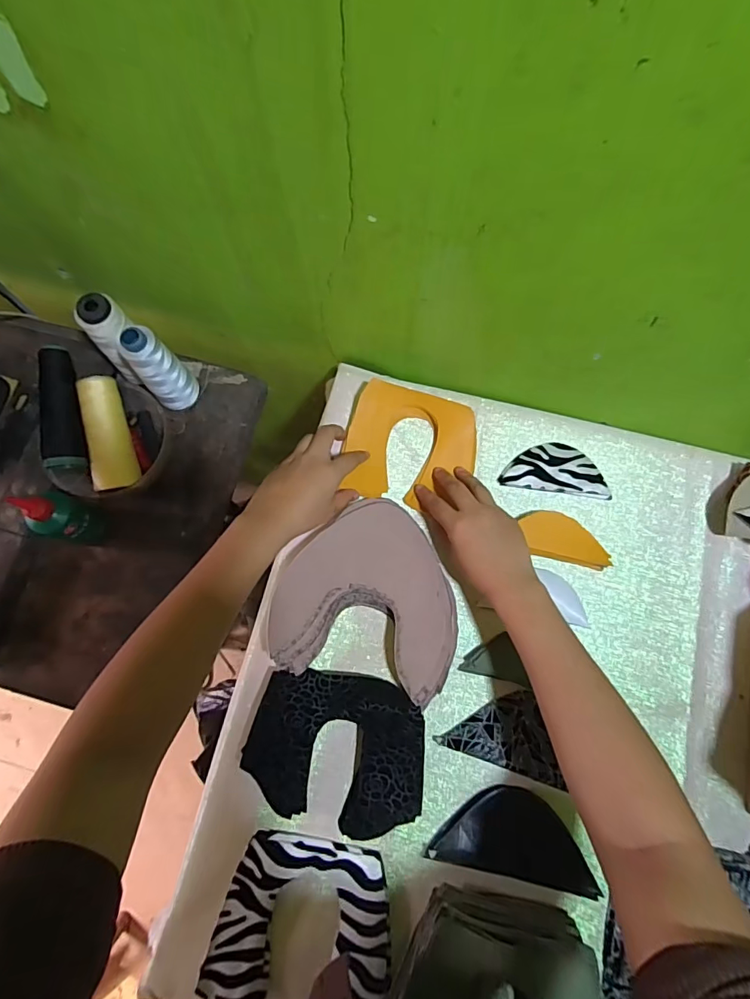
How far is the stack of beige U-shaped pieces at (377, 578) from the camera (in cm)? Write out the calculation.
Edge pixels: (411, 517), (411, 701)
True size ≈ 17.8 cm
Size in the image = 701 − 517 = 184 px
Focal length ≈ 480 px
Distance from the camera = focal length × true size ÷ size in the image = 480 × 17.8 ÷ 184 = 46.4 cm
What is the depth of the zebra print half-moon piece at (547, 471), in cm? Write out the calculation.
Edge pixels: (497, 477), (611, 493)
True size ≈ 12.4 cm
Size in the image = √((611 − 497)² + (493 − 477)²) = 115 px
Distance from the camera = focal length × true size ÷ size in the image = 480 × 12.4 ÷ 115 = 51.8 cm
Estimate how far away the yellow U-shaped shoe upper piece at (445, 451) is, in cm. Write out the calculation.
Edge pixels: (347, 430), (474, 469)
True size ≈ 14.1 cm
Size in the image = √((474 − 347)² + (469 − 430)²) = 133 px
Distance from the camera = focal length × true size ÷ size in the image = 480 × 14.1 ÷ 133 = 50.9 cm
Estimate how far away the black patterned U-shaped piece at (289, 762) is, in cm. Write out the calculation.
Edge pixels: (241, 754), (425, 754)
True size ≈ 17.0 cm
Size in the image = 425 − 241 = 184 px
Distance from the camera = focal length × true size ÷ size in the image = 480 × 17.0 ÷ 184 = 44.3 cm
